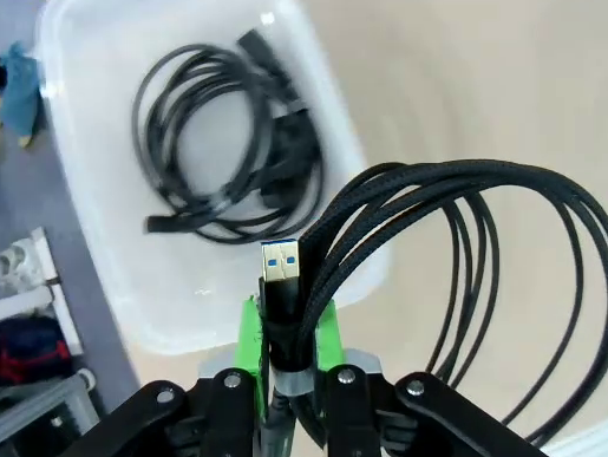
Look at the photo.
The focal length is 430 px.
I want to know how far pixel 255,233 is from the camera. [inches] approximately 14.6 inches
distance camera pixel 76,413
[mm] approximately 1295 millimeters
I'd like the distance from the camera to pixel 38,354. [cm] approximately 136.7 centimeters
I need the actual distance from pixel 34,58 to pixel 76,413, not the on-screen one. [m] approximately 1.401 meters
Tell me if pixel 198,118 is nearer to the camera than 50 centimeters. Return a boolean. true
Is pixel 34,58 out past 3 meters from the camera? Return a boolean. false
